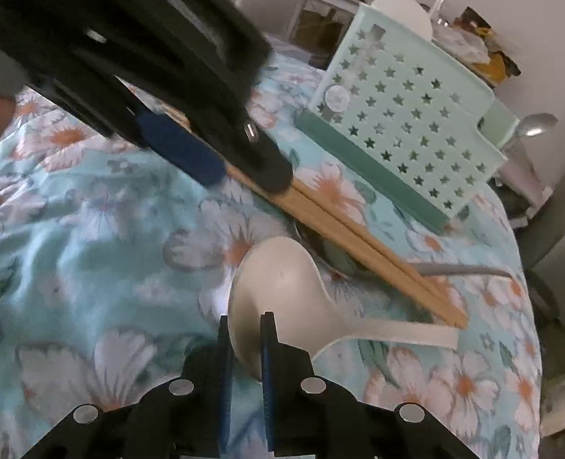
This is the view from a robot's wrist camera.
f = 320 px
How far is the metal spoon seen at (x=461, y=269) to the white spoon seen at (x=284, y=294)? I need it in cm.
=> 18.5 cm
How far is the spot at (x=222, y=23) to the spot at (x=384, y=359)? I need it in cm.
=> 15.3 cm
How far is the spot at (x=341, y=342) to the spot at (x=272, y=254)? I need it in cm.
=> 5.4 cm
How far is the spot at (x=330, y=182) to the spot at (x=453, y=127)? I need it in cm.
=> 11.4 cm
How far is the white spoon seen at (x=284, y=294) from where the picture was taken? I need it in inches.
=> 5.2 in
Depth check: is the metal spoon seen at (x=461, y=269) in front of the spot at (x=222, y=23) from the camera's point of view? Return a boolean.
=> False
